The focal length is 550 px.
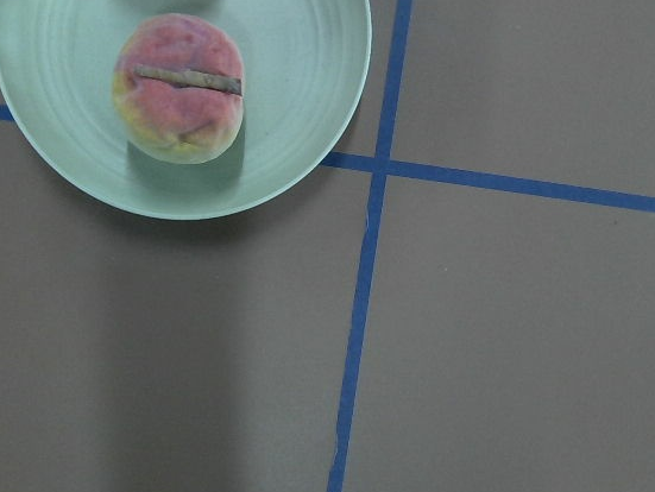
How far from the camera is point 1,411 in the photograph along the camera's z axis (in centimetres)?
36.8

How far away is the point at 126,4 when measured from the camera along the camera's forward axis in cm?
35.0

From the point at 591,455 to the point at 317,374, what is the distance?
20.2cm

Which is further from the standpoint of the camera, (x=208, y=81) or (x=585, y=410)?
(x=585, y=410)

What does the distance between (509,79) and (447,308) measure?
0.16 metres

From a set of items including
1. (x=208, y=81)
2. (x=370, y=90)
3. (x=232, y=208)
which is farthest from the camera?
(x=370, y=90)

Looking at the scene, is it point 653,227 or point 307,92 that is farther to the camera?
point 653,227

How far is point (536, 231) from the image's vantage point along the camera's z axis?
1.242 feet

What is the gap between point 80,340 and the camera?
367mm

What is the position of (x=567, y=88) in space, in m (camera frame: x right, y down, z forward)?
(0.164, -0.108, 0.373)

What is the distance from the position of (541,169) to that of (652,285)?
0.374 feet

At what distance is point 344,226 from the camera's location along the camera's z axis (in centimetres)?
37.2

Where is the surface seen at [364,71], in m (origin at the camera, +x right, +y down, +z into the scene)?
(0.023, -0.107, 0.336)

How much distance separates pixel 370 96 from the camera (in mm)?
367

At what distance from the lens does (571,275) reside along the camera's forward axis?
1.252 feet

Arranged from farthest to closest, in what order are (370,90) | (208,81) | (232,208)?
(370,90), (232,208), (208,81)

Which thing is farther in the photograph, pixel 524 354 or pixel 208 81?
pixel 524 354

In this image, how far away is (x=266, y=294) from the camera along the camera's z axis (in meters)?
0.37

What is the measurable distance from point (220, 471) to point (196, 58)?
269 millimetres

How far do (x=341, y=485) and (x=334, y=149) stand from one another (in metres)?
0.23

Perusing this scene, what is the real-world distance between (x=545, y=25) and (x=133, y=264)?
32.1 cm

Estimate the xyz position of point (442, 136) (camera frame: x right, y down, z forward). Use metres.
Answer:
(0.078, -0.075, 0.371)

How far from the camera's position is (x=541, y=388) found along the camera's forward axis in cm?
38.6
